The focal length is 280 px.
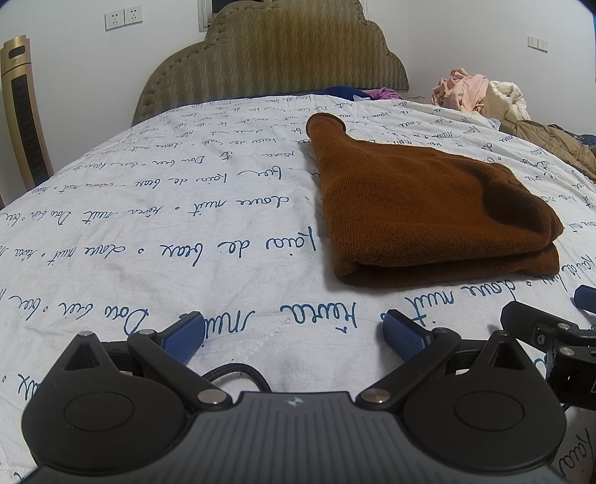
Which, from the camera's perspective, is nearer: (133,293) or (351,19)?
(133,293)

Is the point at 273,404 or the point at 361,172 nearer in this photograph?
the point at 273,404

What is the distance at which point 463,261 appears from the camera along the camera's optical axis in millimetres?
160

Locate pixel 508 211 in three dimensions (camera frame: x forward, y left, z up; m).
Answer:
(0.175, -0.172, 0.029)

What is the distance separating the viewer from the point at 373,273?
0.16m

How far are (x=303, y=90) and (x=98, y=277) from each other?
1.57 m

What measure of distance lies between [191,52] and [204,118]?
775 millimetres

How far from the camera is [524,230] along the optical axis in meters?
0.16

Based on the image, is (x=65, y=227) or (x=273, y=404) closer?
(x=273, y=404)

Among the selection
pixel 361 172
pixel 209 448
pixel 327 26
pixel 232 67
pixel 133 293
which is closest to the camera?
pixel 209 448

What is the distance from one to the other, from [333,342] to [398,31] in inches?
99.24

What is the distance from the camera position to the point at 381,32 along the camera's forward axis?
5.111 feet

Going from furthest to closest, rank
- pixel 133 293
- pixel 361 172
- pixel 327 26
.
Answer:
1. pixel 327 26
2. pixel 361 172
3. pixel 133 293

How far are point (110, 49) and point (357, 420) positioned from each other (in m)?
1.37

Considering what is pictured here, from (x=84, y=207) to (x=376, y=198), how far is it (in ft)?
1.01

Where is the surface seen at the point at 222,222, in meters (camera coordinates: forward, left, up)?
(0.226, 0.060, 0.021)

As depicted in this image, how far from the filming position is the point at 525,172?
1.068 feet

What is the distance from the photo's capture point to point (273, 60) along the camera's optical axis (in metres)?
1.22

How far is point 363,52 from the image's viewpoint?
1.54m

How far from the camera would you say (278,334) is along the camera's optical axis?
5.45 inches

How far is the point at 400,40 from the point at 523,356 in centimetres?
254.5

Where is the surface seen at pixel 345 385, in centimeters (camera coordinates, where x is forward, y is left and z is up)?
(11.4, -2.3, -6.2)

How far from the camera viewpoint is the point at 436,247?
0.495ft
